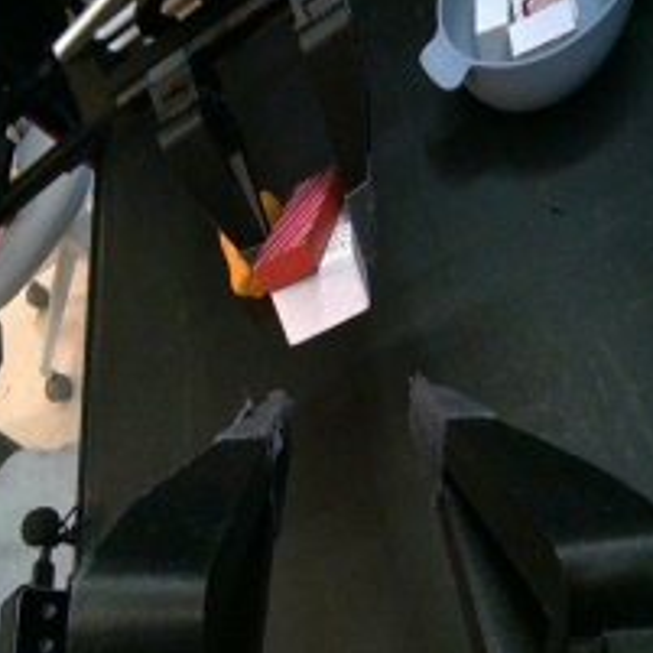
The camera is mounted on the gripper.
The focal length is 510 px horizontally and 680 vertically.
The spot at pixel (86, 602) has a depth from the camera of seventy millimetres.
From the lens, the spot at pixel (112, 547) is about seventy-six millimetres away.
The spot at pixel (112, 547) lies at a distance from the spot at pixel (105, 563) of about three millimetres.
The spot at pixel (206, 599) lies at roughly seventy-one millimetres from the camera.
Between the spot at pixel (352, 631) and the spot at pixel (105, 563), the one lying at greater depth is the spot at pixel (352, 631).
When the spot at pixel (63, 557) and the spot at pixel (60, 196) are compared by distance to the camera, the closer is the spot at pixel (63, 557).
